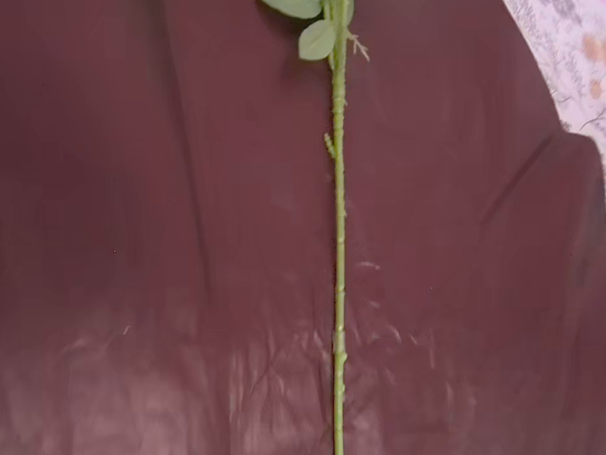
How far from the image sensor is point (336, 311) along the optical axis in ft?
0.861

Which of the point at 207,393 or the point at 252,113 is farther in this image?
the point at 252,113

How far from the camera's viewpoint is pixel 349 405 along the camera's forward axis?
25.5 cm

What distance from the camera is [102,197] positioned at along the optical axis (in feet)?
0.673

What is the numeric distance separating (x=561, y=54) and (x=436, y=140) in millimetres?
204

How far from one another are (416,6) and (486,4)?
82mm

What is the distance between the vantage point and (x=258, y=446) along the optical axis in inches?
8.60

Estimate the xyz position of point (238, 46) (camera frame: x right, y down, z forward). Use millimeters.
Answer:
(-39, -95, 265)

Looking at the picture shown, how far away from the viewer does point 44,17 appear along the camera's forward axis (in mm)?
210

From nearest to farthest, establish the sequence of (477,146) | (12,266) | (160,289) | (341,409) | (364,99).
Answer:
(12,266)
(160,289)
(341,409)
(364,99)
(477,146)

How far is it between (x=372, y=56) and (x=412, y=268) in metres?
0.136

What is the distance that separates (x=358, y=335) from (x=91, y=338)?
0.509 feet

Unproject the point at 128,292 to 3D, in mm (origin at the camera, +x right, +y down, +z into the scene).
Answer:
(-85, 30, 201)

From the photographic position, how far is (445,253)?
1.055ft

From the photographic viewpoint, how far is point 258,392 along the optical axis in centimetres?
22.5

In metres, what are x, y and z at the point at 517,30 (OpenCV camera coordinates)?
(0.178, -0.150, 0.421)

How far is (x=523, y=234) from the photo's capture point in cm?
37.4

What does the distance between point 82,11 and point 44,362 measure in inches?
6.26

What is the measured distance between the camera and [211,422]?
0.682 ft

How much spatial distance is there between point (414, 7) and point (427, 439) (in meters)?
0.285

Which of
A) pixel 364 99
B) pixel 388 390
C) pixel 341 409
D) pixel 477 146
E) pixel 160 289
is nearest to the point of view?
pixel 160 289

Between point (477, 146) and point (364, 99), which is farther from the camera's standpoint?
point (477, 146)

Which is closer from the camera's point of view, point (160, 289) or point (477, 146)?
point (160, 289)
